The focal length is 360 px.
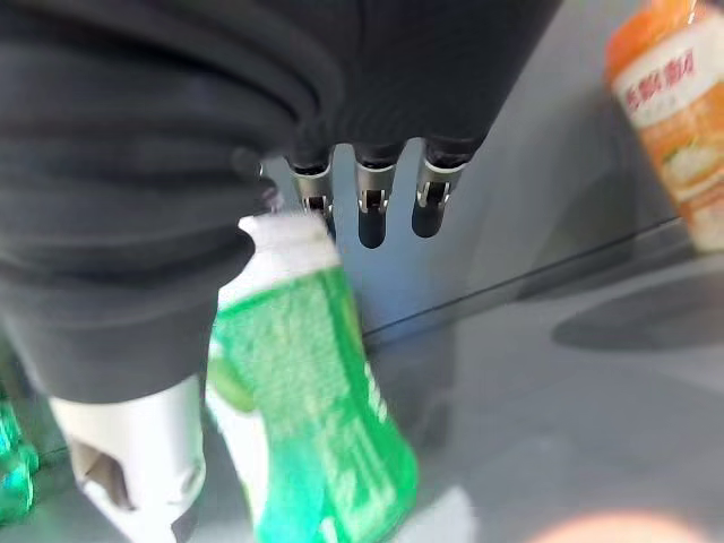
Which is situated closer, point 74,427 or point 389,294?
point 74,427

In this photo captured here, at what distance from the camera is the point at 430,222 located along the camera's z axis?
0.164 m

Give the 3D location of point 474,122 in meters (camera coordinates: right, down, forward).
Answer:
(0.027, -0.034, 0.073)

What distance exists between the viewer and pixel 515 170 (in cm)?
31.0

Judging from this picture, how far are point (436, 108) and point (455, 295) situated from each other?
0.958 feet

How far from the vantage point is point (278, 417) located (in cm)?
10.5

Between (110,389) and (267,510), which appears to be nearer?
(110,389)

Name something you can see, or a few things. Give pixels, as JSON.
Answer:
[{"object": "green cup", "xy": [311, 420]}]

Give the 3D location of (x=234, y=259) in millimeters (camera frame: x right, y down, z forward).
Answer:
(-20, -6, 67)

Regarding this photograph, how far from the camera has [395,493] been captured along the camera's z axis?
4.28 inches

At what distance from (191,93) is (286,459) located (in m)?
0.096

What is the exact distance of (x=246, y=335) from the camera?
10.3cm

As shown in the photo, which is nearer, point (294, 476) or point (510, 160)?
point (294, 476)

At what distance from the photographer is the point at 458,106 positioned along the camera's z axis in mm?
68

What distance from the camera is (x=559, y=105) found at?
290 millimetres

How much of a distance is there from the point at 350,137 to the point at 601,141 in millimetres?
322

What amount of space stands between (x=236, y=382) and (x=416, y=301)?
0.265m

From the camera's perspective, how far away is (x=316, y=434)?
0.105 m
